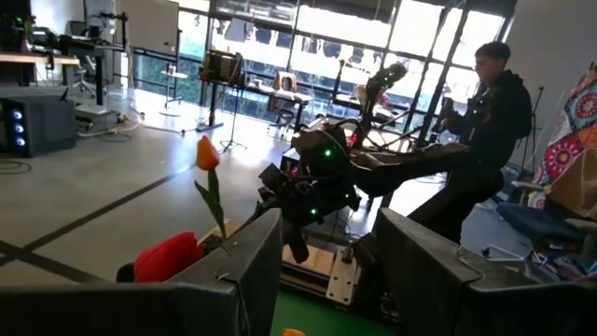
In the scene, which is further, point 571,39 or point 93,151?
point 571,39

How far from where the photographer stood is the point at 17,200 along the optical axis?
6.760 feet

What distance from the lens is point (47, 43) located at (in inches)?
113.92

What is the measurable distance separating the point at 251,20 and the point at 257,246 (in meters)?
4.92

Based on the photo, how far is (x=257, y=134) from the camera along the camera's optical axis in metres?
4.79

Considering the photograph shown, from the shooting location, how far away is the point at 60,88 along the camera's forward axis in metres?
2.92

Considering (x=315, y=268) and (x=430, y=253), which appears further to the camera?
(x=315, y=268)

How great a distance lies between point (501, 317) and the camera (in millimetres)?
47

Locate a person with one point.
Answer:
[485, 121]

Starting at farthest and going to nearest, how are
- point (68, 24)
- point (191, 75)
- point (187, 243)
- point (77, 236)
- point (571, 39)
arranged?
1. point (191, 75)
2. point (571, 39)
3. point (68, 24)
4. point (77, 236)
5. point (187, 243)

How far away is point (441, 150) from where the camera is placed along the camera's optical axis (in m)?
0.53

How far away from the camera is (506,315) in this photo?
0.05 metres

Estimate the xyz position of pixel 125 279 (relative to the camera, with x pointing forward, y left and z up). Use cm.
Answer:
(54.5, 32.0, -19.8)

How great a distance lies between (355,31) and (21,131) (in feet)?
13.07

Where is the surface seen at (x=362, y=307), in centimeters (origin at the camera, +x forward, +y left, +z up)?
(59.6, -12.1, -27.1)

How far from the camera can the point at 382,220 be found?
9.7cm

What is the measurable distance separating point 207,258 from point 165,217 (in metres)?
2.42

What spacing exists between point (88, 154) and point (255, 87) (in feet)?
6.96
